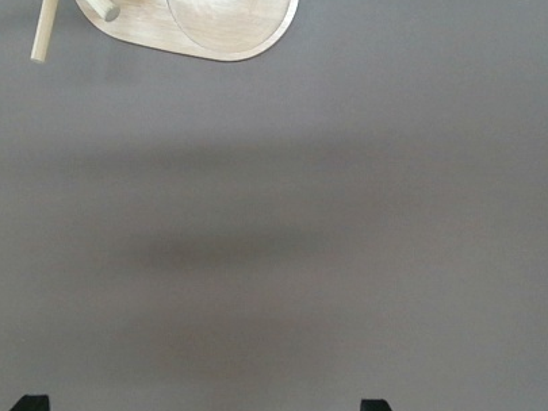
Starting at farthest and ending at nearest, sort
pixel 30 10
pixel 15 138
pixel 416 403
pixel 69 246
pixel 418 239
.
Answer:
1. pixel 416 403
2. pixel 418 239
3. pixel 69 246
4. pixel 15 138
5. pixel 30 10

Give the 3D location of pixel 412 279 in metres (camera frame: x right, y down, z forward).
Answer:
(0.156, 0.084, 0.607)

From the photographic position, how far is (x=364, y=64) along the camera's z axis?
53.3 centimetres

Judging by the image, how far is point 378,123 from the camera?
1.810 ft

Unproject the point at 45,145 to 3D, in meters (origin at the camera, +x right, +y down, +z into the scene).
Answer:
(-0.234, -0.062, 0.523)

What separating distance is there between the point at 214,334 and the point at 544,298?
0.389m

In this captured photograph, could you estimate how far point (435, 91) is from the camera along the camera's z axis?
54.8 cm

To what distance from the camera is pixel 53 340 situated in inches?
23.08

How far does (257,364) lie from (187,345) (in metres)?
0.087

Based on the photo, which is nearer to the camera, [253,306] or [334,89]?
[334,89]

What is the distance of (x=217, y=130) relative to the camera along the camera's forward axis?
537mm

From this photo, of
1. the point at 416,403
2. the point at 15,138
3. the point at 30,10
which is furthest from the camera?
the point at 416,403

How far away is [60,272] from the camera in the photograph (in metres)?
0.563

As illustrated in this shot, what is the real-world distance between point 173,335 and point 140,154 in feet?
0.703

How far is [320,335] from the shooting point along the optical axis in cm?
61.7

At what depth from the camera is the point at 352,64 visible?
20.93 inches

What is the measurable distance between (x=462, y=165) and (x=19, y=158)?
46.5 cm

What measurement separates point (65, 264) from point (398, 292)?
37.6cm

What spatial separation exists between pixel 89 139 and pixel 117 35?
10.8cm

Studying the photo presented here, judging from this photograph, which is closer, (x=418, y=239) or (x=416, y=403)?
(x=418, y=239)

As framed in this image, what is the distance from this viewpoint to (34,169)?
1.736 ft

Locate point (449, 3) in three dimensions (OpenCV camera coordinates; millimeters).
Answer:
(172, -198, 524)

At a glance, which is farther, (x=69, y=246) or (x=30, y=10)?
(x=69, y=246)
